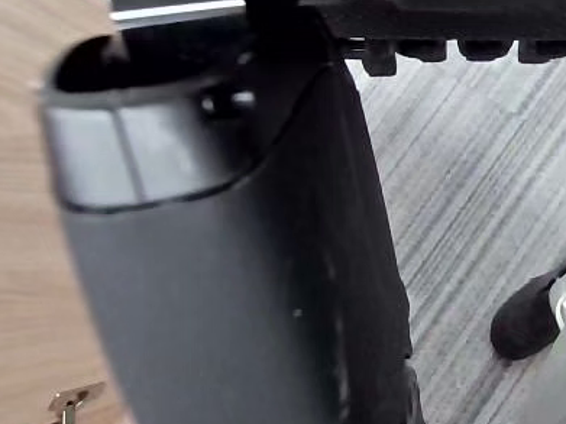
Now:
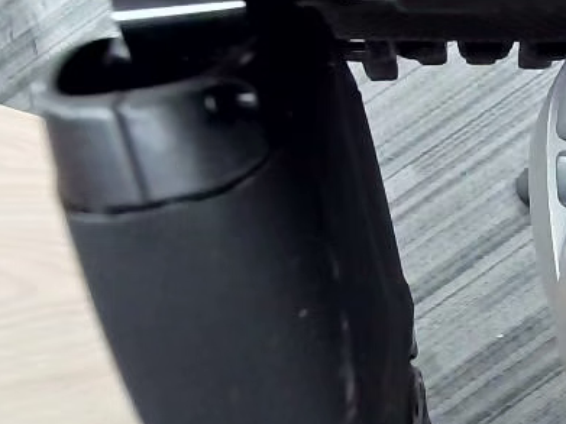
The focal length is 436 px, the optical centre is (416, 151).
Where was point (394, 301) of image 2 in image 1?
on the gripper
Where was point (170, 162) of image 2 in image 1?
moved
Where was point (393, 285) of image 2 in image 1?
on the gripper
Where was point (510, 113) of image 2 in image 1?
[495, 214]
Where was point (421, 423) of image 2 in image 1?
on the gripper
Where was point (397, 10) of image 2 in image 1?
on the gripper
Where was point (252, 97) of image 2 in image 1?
on the gripper
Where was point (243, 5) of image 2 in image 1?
on the gripper
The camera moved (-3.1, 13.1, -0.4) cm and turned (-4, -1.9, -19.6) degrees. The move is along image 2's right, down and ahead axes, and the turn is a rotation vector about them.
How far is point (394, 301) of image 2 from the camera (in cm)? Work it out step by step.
In image 1: it moves with the camera, so can't triangulate
Estimated depth: about 7.6 cm
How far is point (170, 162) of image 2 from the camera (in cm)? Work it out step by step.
In image 1: it moved, so can't triangulate
Estimated depth: about 4.5 cm
